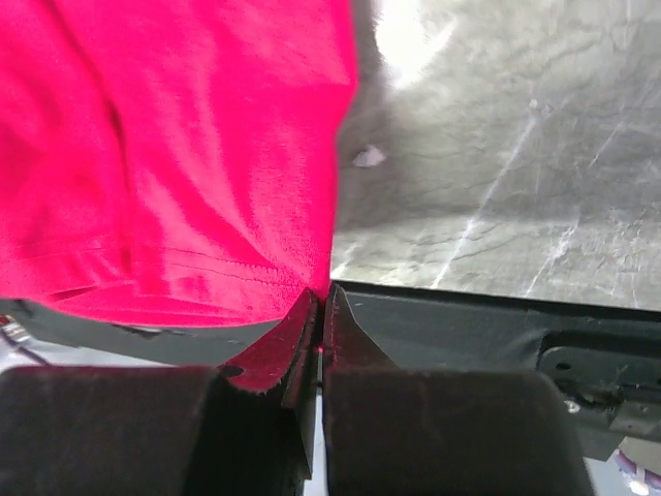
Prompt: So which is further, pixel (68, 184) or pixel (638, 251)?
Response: pixel (68, 184)

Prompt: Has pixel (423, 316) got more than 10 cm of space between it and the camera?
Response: Yes

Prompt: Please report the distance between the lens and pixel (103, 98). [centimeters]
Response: 17.5

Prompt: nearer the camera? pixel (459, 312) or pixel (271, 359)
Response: pixel (271, 359)

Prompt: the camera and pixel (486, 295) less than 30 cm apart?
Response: Yes

